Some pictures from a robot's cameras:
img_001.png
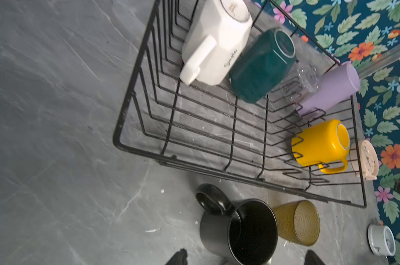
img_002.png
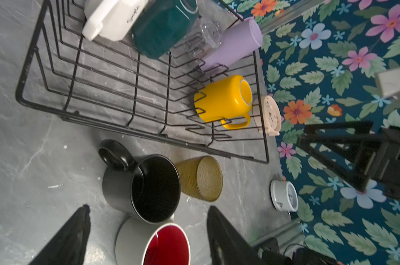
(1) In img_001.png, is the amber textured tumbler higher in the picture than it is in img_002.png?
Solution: no
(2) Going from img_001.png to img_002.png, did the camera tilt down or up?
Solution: down
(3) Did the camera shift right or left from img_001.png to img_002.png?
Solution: right
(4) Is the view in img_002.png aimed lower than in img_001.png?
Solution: yes
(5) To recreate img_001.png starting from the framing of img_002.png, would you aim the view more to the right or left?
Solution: left
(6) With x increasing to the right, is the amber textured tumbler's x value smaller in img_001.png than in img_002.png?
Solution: no
